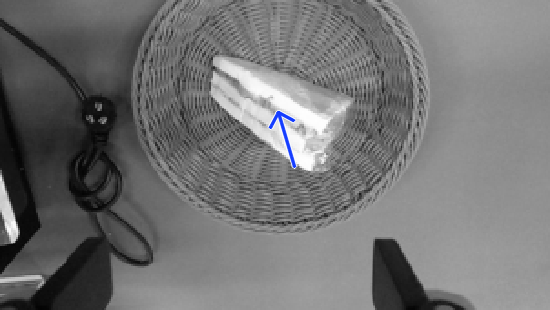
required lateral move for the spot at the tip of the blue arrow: Right
